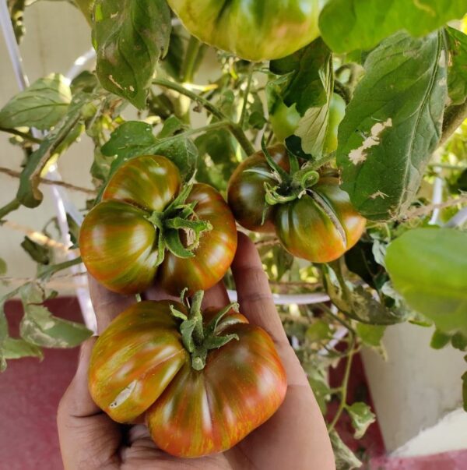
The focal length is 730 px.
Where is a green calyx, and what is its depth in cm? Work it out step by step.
Location: (178, 227)
Edges: (158, 265), (188, 185)
Span in pixels = √((188 - 158)² + (265 - 185)²) = 85 px
True span ≈ 4.5 cm
Depth = focal length · true span / span in pixels = 730 · 4.5 / 85 = 38.6 cm
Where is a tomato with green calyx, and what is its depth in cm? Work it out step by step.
Location: (187, 376)
Edges: (92, 357), (285, 393)
Span in pixels = √((285 - 92)² + (393 - 357)²) = 196 px
True span ≈ 9.7 cm
Depth = focal length · true span / span in pixels = 730 · 9.7 / 196 = 36.1 cm
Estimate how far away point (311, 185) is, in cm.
38.6
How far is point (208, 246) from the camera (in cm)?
38.4
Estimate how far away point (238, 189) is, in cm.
40.2
